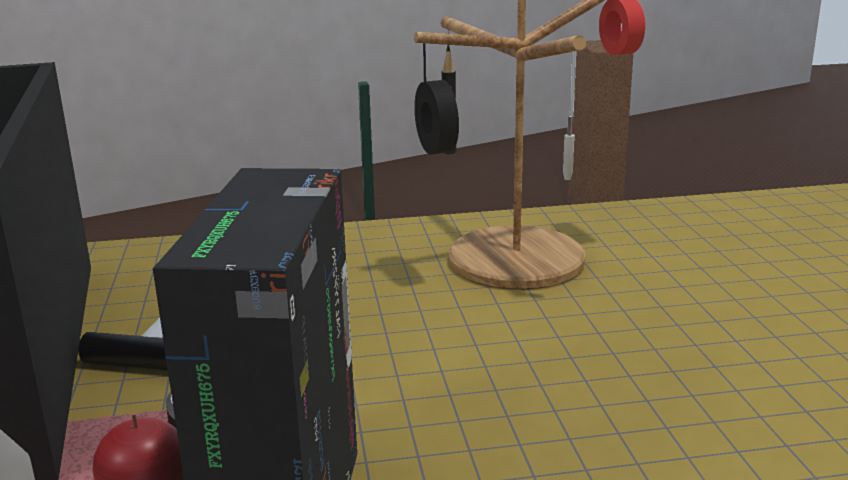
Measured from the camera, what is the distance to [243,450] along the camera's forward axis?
18.41 inches

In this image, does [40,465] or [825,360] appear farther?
[825,360]

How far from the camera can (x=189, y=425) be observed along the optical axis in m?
0.464

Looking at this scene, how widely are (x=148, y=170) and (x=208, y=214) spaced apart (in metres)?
3.062

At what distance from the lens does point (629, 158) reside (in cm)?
387.5

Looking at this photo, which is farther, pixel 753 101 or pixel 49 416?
pixel 753 101

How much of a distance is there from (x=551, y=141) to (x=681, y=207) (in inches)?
121.19

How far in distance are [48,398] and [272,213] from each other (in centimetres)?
25.6

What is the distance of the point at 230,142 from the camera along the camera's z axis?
3.528 meters

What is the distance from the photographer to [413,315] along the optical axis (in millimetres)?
847

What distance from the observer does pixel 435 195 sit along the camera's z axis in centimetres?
349.1

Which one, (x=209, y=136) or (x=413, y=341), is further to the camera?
(x=209, y=136)

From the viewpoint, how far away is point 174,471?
581 millimetres

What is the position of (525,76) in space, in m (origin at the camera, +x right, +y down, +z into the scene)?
(0.465, -0.749, 4.127)

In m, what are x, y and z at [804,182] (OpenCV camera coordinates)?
(1.496, -0.226, 3.545)

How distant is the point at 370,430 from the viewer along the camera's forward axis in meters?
0.676

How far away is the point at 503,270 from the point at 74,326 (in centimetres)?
40.5
